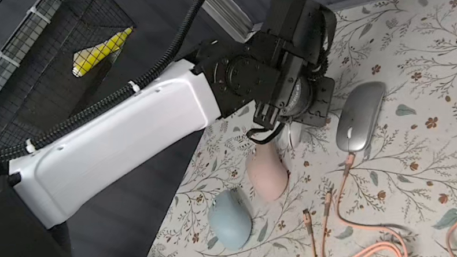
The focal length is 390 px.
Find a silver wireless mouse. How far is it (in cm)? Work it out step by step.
Pixel: (364, 100)
Edge pixels: (349, 152), (369, 82)
Apparent size = √((369 − 349)² + (152 − 82)²) = 73 px
True size ≈ 10.9 cm
Depth = focal length × true size / apparent size = 390 × 10.9 / 73 = 58.2 cm
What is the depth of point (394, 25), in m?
0.648
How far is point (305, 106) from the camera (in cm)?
44.1
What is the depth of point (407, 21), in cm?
63.2
